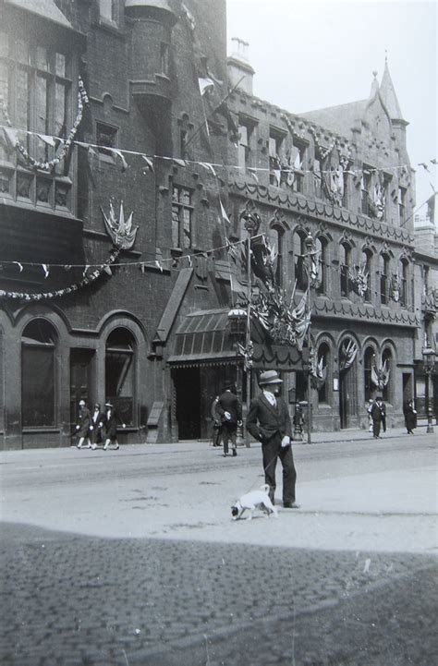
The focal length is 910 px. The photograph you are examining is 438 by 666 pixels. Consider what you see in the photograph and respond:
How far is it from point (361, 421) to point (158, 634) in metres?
39.5

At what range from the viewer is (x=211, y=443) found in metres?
31.1

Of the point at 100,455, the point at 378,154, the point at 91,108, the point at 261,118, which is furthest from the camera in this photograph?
the point at 378,154

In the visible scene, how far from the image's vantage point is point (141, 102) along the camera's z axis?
105ft

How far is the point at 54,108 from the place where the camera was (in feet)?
88.8

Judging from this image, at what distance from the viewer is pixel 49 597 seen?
7.04 metres

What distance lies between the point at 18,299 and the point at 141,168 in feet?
26.8

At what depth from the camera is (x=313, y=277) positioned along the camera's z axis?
4169 centimetres

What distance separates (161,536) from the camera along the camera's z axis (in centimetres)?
990

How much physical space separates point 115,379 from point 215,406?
3.85 metres

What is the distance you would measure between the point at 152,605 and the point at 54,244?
20938 mm

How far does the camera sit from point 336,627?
20.4ft

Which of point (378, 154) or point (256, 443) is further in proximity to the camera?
point (378, 154)

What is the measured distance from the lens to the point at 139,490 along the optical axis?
14.5 meters

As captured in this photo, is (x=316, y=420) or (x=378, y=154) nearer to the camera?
(x=316, y=420)

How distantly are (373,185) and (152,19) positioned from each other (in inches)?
763

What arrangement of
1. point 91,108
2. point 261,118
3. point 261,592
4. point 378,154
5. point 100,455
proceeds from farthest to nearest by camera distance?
1. point 378,154
2. point 261,118
3. point 91,108
4. point 100,455
5. point 261,592

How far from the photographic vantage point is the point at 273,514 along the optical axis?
1147cm

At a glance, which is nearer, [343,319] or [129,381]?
[129,381]

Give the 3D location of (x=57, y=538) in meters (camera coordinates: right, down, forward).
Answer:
(-1.72, 2.20, 9.77)

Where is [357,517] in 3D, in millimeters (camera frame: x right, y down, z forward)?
(1704, 2280, 11273)

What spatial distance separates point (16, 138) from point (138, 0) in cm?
955

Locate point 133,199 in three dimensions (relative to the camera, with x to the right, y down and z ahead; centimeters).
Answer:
(-294, -458, 3144)
